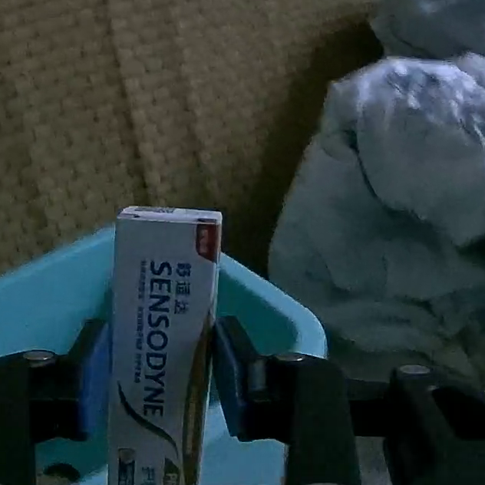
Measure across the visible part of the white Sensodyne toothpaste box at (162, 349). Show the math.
Real size ≈ 2.4 cm
Opposite edges: (111, 345), (210, 353)
Size in pixels = sqrt((210 - 111)^2 + (353 - 345)^2) = 99 px
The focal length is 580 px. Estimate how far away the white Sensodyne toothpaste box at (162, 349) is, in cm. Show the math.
Distance = focal length * real size / size in pixels = 580 * 2.4 / 99 = 14.1 cm
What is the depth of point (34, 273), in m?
0.354
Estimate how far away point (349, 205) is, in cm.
39.1
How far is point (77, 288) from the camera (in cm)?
37.1
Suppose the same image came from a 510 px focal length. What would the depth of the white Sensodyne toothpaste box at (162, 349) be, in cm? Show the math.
Distance = focal length * real size / size in pixels = 510 * 2.4 / 99 = 12.4 cm
